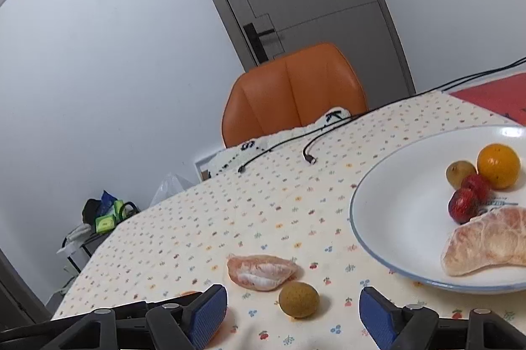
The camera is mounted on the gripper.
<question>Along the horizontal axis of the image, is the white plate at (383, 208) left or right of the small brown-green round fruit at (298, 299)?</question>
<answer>right</answer>
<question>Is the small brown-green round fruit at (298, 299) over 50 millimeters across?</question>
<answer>no</answer>
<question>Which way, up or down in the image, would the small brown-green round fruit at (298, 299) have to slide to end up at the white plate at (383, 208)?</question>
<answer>up</answer>
